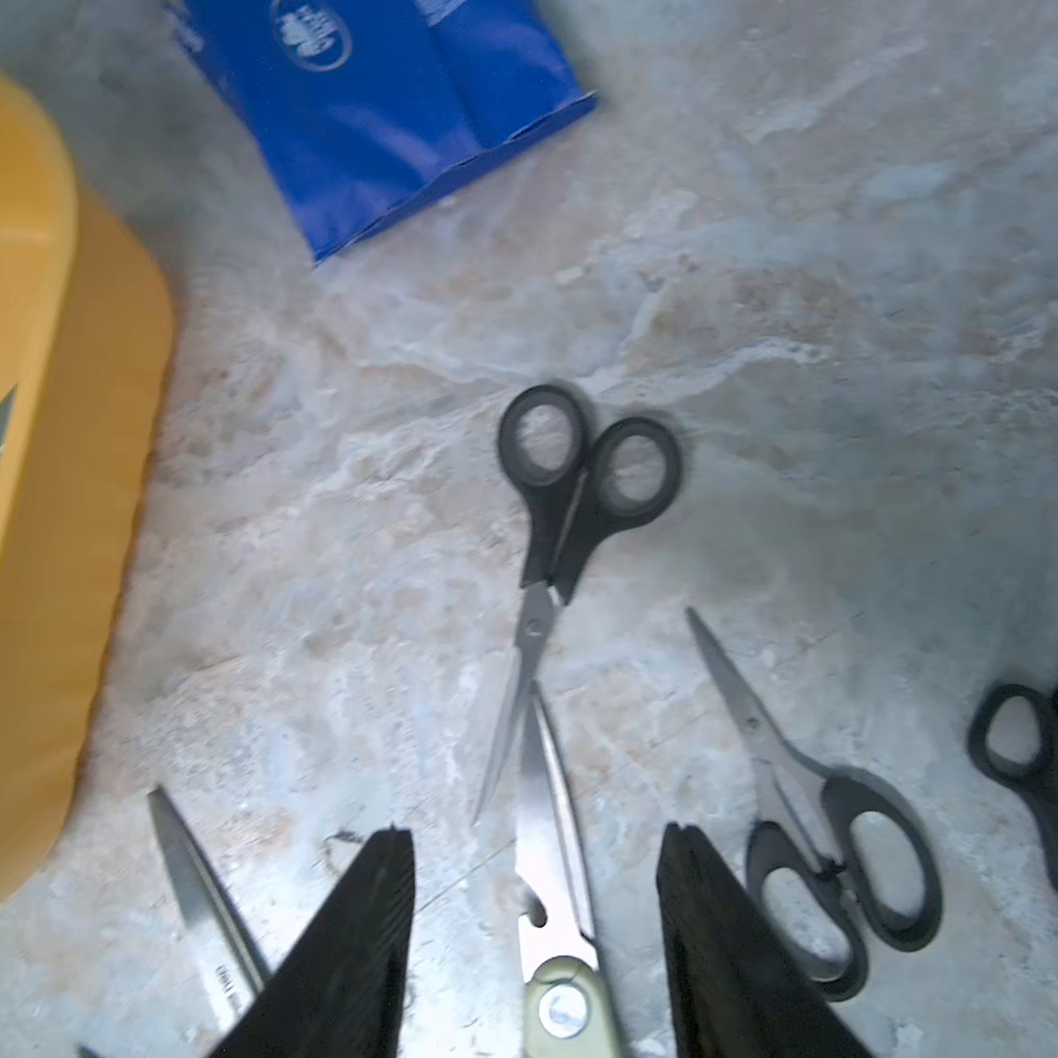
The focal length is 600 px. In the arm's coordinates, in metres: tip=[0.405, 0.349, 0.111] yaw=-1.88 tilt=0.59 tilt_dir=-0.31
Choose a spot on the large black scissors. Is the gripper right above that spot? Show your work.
Large black scissors: pixel (584, 509)
Spot straight below the gripper: (527, 725)
Offset right in the image ≈ 0.020 m
Offset up in the image ≈ 0.068 m
Image right, in the arm's axes = (cos(yaw), sin(yaw)) = (cos(-1.88), sin(-1.88)) = (-0.304, -0.953)
Image up, in the arm's axes = (-sin(yaw), cos(yaw)) = (0.953, -0.304)
Move = offset right × image right + offset up × image up = 0.020 × (-0.304, -0.953) + 0.068 × (0.953, -0.304) = (0.059, -0.040) m
Target = tip + move = (0.405, 0.349) + (0.059, -0.040) = (0.464, 0.309) m
Length of the move = √(0.059² + (-0.040)²) = 0.071 m
Lined up (within 0.02 m)? 0.071 ≥ 0.02, so no
